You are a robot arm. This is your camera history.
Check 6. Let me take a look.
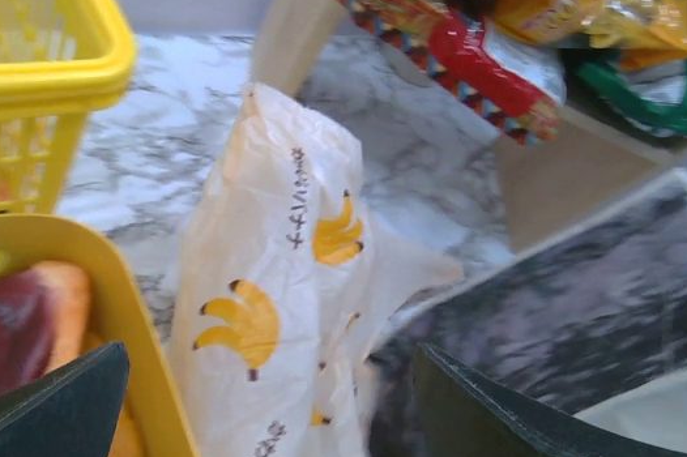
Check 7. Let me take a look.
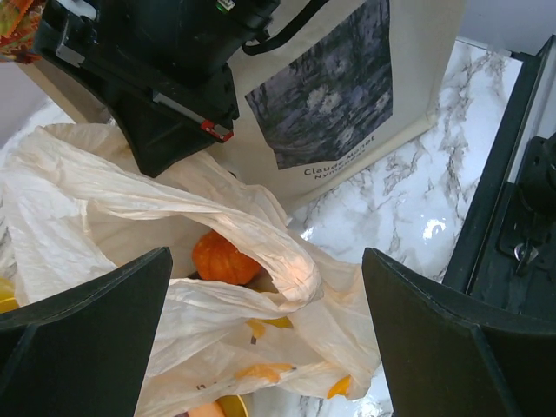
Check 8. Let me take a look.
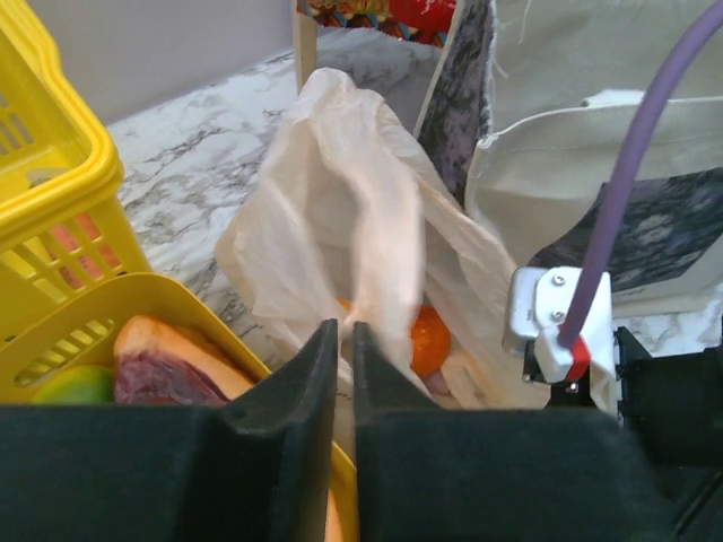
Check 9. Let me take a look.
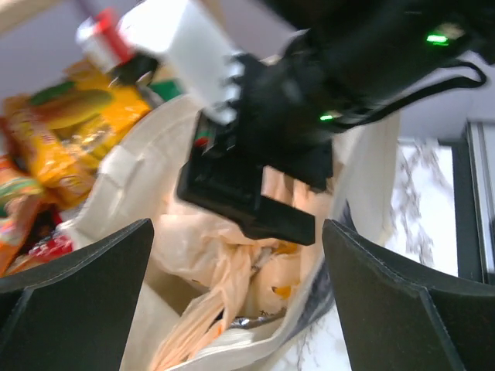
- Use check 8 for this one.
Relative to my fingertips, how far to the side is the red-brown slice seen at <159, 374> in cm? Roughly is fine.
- left 15 cm
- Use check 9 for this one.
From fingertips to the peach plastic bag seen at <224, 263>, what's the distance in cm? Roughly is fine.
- 20 cm
